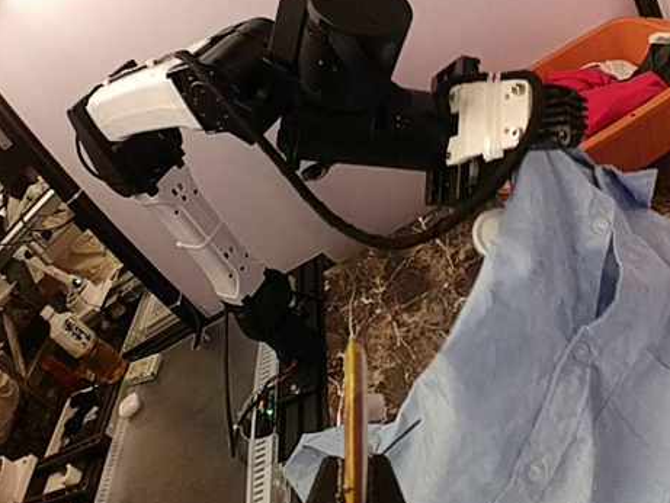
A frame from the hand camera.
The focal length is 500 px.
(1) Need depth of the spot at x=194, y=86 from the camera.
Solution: 32.0 cm
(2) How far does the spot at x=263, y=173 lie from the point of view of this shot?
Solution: 81.8 cm
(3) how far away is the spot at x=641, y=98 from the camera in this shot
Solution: 52.4 cm
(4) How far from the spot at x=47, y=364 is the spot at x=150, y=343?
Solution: 257.9 cm
